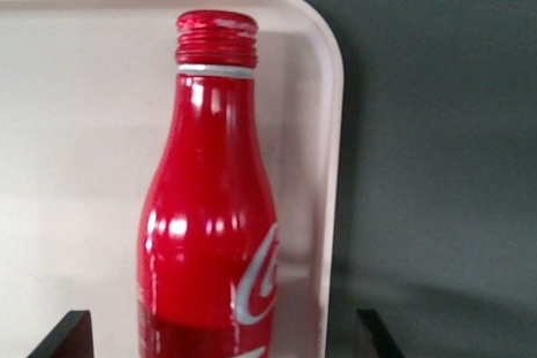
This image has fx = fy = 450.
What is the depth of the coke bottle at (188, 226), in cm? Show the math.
Real size: about 4.8 cm
Opposite edges: (140, 226), (277, 226)
Size in the image = 277 - 140 = 137 px
Distance = focal length * real size / size in the image = 450 * 4.8 / 137 = 15.8 cm
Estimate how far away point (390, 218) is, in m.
0.18
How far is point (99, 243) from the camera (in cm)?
20.6
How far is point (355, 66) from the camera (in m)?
0.17
